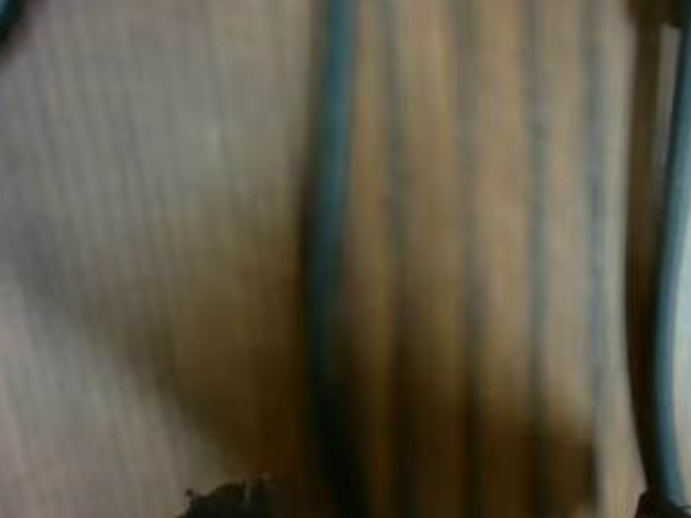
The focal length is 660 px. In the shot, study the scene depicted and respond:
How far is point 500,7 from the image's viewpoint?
0.085 metres

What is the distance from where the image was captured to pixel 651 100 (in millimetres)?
85

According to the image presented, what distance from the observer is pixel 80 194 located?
0.098 meters

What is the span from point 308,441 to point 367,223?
3.5 centimetres

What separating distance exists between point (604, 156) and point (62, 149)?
0.074 meters

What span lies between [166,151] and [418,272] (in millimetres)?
38

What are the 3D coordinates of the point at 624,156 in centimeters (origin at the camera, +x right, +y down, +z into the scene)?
(3.9, -1.4, 8.7)

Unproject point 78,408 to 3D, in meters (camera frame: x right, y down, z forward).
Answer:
(-0.039, 0.023, 0.105)

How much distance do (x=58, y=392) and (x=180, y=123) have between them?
4.5 cm

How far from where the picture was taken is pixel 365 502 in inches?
4.09

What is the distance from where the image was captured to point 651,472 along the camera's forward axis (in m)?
0.097

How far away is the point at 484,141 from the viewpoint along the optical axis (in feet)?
0.293

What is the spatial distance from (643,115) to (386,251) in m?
0.040

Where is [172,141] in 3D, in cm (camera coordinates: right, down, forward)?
(-2.3, -1.6, 9.5)

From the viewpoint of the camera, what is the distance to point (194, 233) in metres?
0.097

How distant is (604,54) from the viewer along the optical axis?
3.34 inches

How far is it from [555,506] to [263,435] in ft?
0.155

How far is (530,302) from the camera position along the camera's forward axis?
9.3 cm
